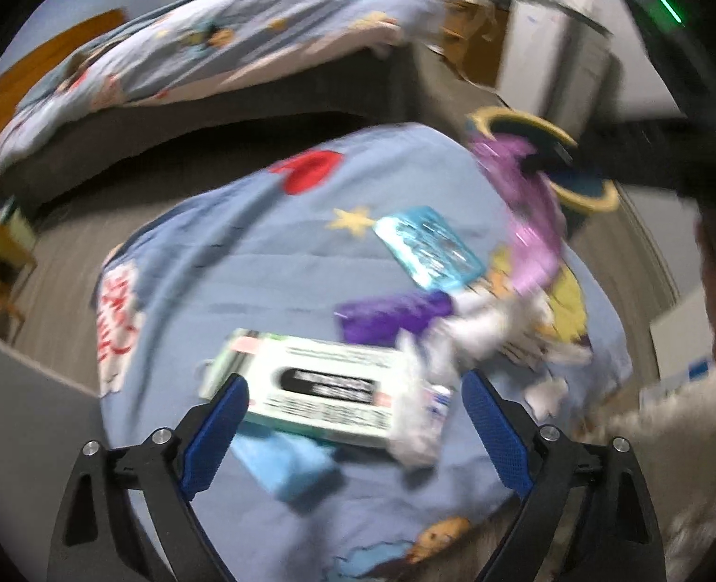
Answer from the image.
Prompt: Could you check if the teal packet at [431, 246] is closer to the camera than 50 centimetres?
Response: yes

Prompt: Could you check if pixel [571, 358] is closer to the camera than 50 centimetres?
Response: yes

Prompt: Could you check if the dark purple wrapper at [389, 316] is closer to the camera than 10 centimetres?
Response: no

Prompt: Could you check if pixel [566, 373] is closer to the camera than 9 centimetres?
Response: no

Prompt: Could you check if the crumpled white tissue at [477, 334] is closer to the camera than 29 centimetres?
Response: yes

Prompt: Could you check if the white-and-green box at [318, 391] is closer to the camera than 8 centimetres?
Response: no

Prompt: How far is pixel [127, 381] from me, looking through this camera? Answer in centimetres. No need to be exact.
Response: 19 centimetres

